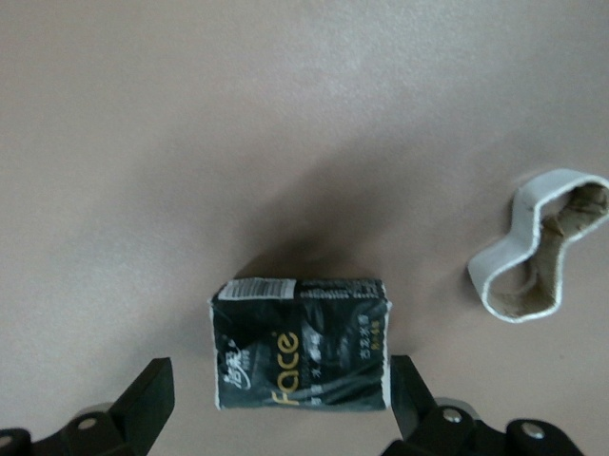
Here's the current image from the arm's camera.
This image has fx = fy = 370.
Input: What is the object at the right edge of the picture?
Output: It is a white, hollow piece shaped like a figure eight, with a brownish inside.
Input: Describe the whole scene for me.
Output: A dark plastic-wrapped packet with the word "Face" on it and a white hollow figure-eight shape rest on a plain greyish-beige surface. Two black gripper fingers reach in from the bottom edge, and soft shadows fall across the surface.
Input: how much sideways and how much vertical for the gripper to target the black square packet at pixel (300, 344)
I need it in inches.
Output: Just 0.3 in right and 0.6 in up.
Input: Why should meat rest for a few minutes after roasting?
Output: Resting helps the meat hold on to its juices when it is cut.
